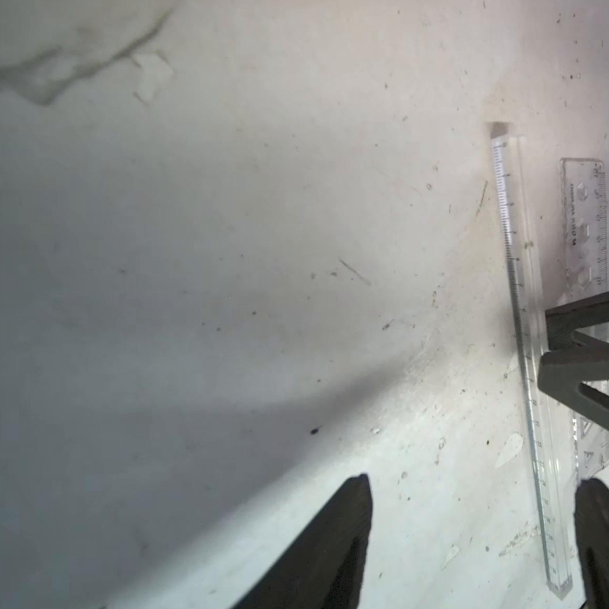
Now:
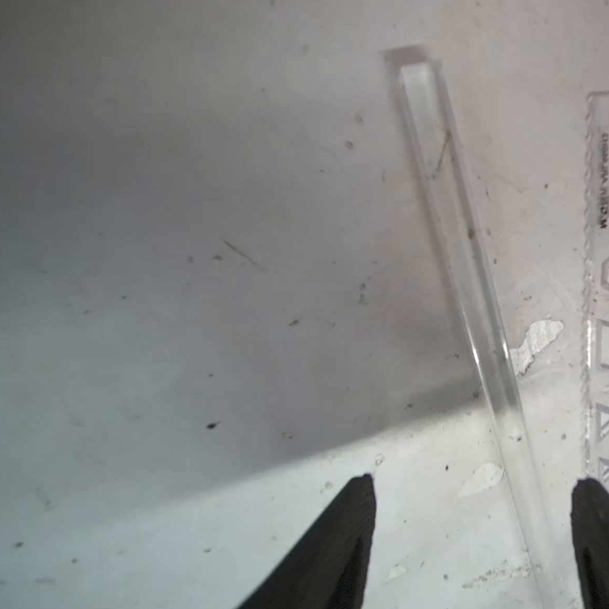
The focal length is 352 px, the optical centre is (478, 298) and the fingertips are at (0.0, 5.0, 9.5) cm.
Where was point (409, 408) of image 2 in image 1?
[463, 393]
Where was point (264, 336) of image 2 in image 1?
[363, 340]
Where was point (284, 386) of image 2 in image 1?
[375, 384]
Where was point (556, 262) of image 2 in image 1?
[548, 269]
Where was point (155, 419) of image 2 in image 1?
[265, 431]
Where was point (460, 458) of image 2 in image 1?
[496, 432]
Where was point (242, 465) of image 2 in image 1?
[337, 466]
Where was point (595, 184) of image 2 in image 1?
[568, 216]
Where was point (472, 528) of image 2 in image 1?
[504, 496]
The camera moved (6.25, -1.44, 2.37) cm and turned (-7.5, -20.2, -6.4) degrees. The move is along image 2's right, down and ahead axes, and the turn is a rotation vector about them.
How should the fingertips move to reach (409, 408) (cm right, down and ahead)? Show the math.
Match in image 1: (463, 393)
Lens distortion: small
Without the rotation = (463, 393) rotated by (7.5, 20.2, 6.4) degrees = (581, 352)
Disparity in x = 581 - 409 = 172 px
Pixels from centre = 581 - 478 = 103 px
Depth = (focal length * move right - pixels from centre * move ahead) / disparity = (352 * 6.25 - 103 * 2.37) / 172 = (2200 - 244.11) / 172 = 1955.89 / 172 = 11.4 cm
Right of the camera ≈ -2.2 cm
Down from the camera ≈ 3.3 cm
From the fingertips = (right, down, depth) - fingertips = (-2.2, 3.3, 11.4) - (0.0, 5.0, 9.5) = (-2.2, -1.7, 1.9) cm
Between the fingers? no
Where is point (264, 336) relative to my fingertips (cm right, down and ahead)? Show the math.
Match in image 1: (363, 340)
Lens distortion: small
Without the rotation = (363, 340) rotated by (7.5, 20.2, 6.4) degrees = (490, 287)
Disparity in x = 490 - 264 = 226 px
Pixels from centre = 490 - 478 = 12 px
Depth = (focal length * move right - pixels from centre * move ahead) / disparity = (352 * 6.25 - 12 * 2.37) / 226 = (2200 - 28.44) / 226 = 2171.56 / 226 = 9.6 cm
Right of the camera = (x - centre x) * depth / focal length = (264 - 478) * 9.6 / 352 = -5.8 cm
Down from the camera = (y - centre y) * depth / focal length = (336 - 298) * 9.6 / 352 = 1.0 cm
From the fingertips = (right, down, depth) - fingertips = (-5.8, 1.0, 9.6) - (0.0, 5.0, 9.5) = (-5.8, -4.0, 0.1) cm
Between the fingers? no
